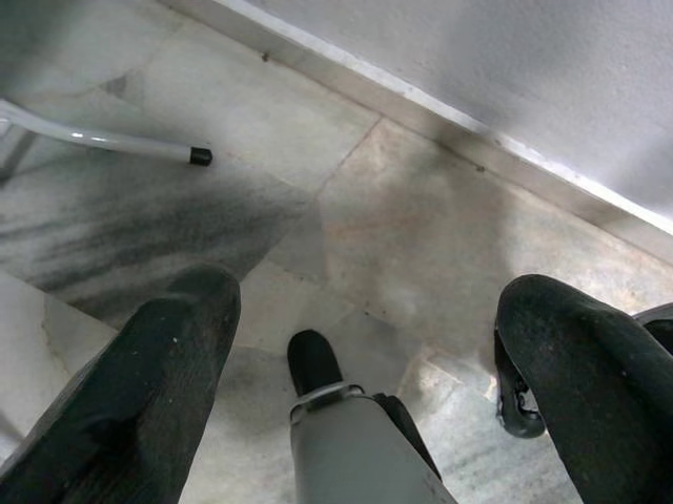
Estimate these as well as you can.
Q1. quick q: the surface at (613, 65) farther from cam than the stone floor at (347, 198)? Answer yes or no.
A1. No

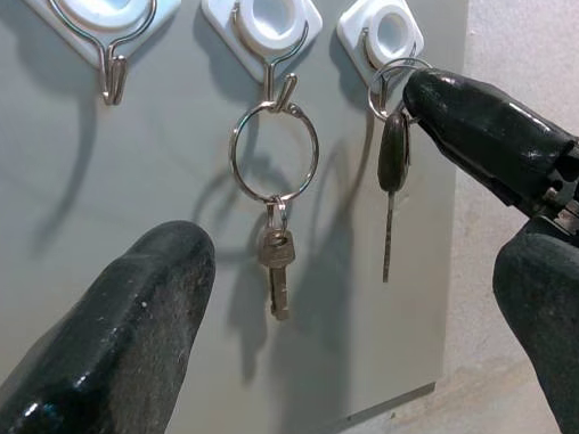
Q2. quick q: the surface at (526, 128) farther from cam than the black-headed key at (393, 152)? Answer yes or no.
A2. No

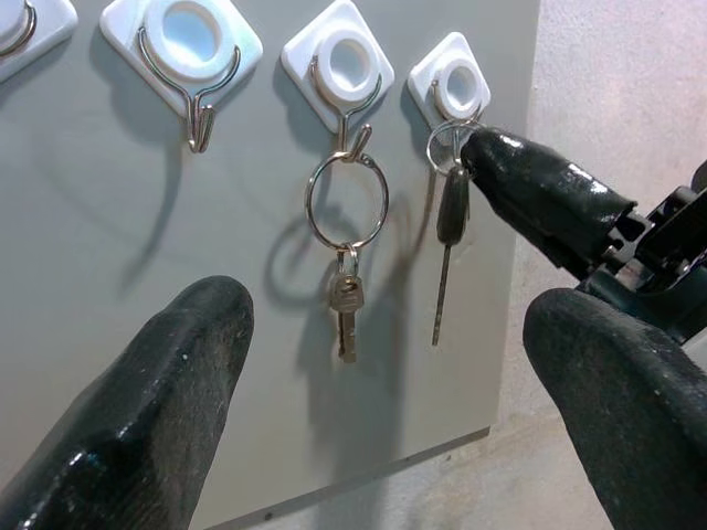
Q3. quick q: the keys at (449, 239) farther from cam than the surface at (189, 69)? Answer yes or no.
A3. Yes

